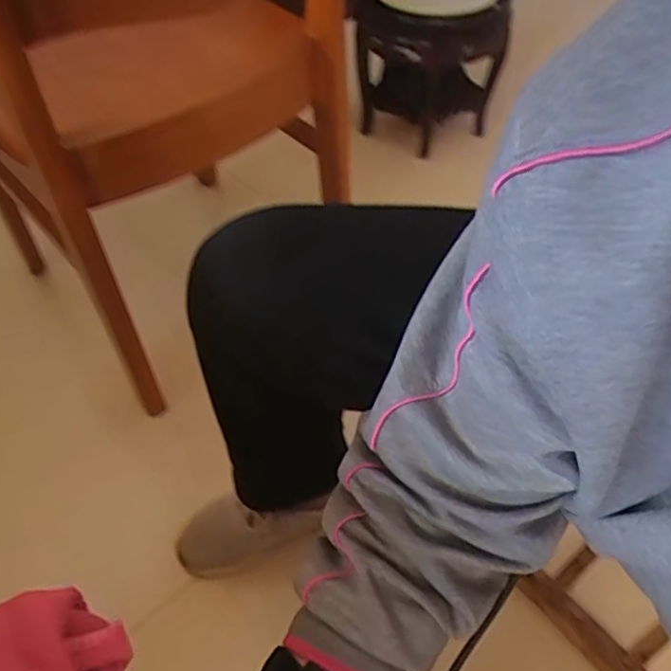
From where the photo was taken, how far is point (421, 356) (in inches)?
13.30

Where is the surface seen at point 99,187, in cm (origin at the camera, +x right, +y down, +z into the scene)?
(-26.4, -16.5, 69.3)

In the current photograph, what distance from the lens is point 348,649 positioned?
343mm

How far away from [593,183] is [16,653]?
27.7cm

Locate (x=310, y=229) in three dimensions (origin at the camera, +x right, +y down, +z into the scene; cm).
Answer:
(-2.1, -8.6, 51.1)

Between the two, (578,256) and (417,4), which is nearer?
(578,256)

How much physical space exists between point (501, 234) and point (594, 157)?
0.038m

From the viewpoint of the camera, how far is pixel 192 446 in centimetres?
144.9

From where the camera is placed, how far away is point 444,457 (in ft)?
1.045

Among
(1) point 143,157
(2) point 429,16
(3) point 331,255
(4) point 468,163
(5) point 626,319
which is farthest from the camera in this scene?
(4) point 468,163

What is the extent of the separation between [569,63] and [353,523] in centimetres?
26.5

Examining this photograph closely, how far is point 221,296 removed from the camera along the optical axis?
0.512 m

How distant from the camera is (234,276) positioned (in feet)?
1.645

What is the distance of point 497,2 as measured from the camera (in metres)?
1.319

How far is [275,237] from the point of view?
491mm

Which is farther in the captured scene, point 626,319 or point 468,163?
point 468,163

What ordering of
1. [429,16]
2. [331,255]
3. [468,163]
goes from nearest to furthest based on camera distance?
[331,255] < [429,16] < [468,163]

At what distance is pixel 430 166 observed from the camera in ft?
4.770

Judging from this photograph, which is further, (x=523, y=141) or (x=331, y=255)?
(x=331, y=255)

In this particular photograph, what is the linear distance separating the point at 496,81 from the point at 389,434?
1334 millimetres

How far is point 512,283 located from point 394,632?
220 millimetres

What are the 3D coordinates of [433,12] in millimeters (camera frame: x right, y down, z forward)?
(202, -667, 1314)

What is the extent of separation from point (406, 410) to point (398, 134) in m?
1.225
